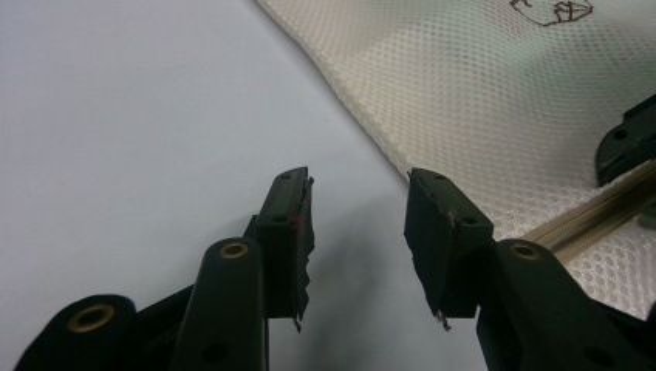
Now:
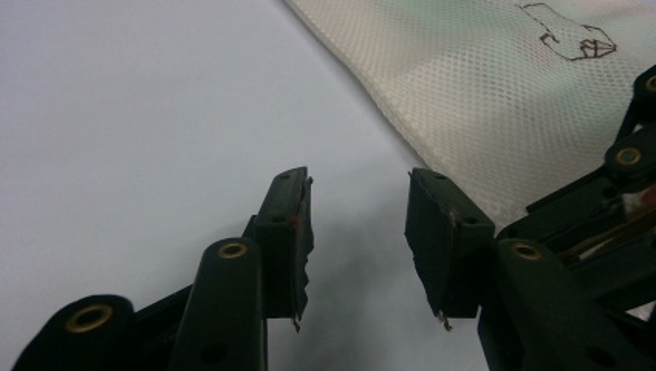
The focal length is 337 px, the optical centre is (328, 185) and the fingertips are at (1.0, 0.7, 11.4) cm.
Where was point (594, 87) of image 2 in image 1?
[569, 54]
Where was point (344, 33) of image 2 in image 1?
[297, 9]
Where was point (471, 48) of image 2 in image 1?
[434, 19]
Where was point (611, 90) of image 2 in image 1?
[587, 56]
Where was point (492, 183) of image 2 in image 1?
[455, 168]
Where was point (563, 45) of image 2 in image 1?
[536, 10]
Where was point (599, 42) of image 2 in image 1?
[574, 4]
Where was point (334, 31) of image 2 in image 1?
[287, 8]
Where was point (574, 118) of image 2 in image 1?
[546, 89]
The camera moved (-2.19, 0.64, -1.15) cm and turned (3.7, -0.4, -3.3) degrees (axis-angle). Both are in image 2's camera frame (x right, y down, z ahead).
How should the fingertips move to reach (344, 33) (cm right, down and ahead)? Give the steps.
Same point in image 1: (297, 9)
Lens distortion: small
Without the rotation = (297, 9) rotated by (-3.7, 0.4, 3.3) degrees = (310, 35)
Parallax in x = 310 - 344 = -34 px
Pixels from centre = 310 - 328 = -18 px
Depth = (focal length * move right - pixels from centre * move ahead) / parallax = (337 * (-2.19) - (-18) * (-1.15)) / (-34) = (-738.03 - 20.7) / (-34) = -758.73 / (-34) = 22.3 cm
Right of the camera = (x - centre x) * depth / focal length = (344 - 328) * 22.3 / 337 = 1.1 cm
Down from the camera = (y - centre y) * depth / focal length = (33 - 185) * 22.3 / 337 = -10.1 cm
From the fingertips = (right, down, depth) - fingertips = (1.1, -10.1, 22.3) - (1.0, 0.7, 11.4) = (0.1, -10.8, 10.9) cm
Would closing now pinch that exact spot? no
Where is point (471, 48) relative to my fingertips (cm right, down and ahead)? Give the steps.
Same point in image 1: (434, 19)
Lens distortion: small
Without the rotation = (434, 19) rotated by (-3.7, 0.4, 3.3) degrees = (442, 51)
Parallax in x = 442 - 471 = -29 px
Pixels from centre = 442 - 328 = 114 px
Depth = (focal length * move right - pixels from centre * move ahead) / parallax = (337 * (-2.19) - 114 * (-1.15)) / (-29) = (-738.03 - (-131.1)) / (-29) = -606.93 / (-29) = 20.9 cm
Right of the camera = (x - centre x) * depth / focal length = (471 - 328) * 20.9 / 337 = 8.9 cm
Down from the camera = (y - centre y) * depth / focal length = (48 - 185) * 20.9 / 337 = -8.5 cm
From the fingertips = (right, down, depth) - fingertips = (8.9, -8.5, 20.9) - (1.0, 0.7, 11.4) = (7.9, -9.2, 9.5) cm
Would closing now pinch that exact spot? no
